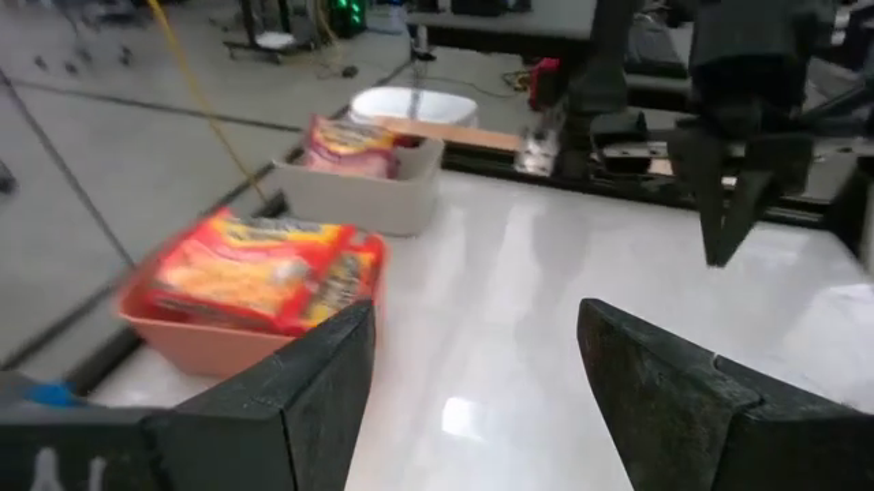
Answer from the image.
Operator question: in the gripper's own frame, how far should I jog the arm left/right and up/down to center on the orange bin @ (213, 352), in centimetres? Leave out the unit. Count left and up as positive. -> 18.5, -13.5
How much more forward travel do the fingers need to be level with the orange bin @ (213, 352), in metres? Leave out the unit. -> 0.195
